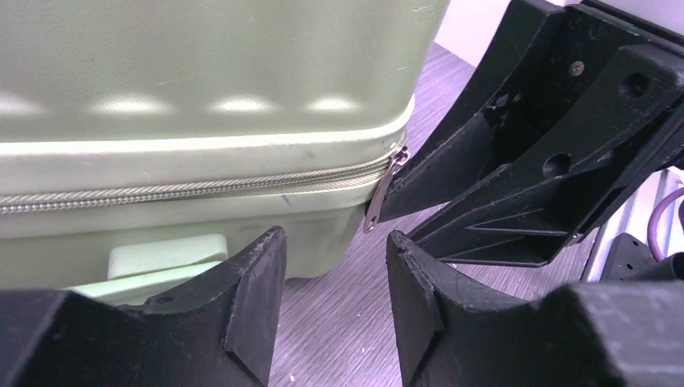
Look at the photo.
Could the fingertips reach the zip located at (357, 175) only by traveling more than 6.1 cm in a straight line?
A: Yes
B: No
B
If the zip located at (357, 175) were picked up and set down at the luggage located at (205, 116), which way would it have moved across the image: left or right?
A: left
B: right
A
